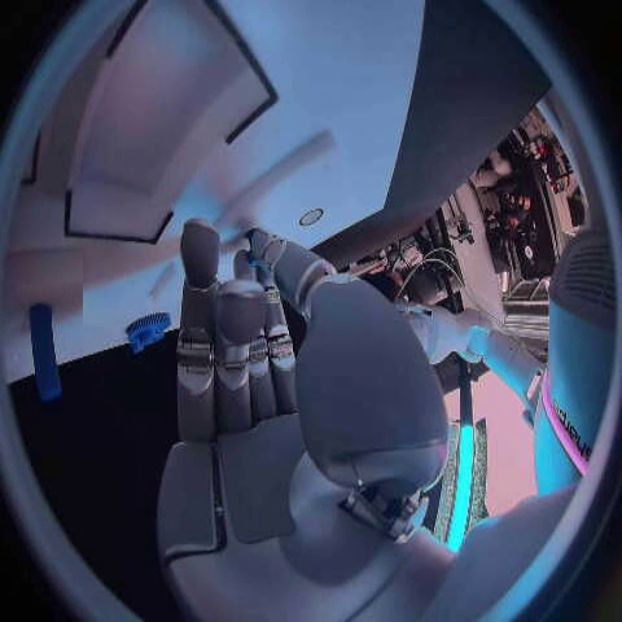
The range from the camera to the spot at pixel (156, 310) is 155 mm.
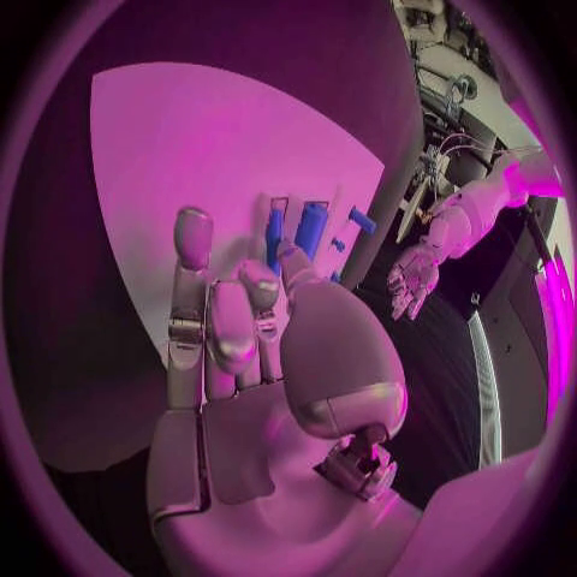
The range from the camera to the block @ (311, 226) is 151 mm.
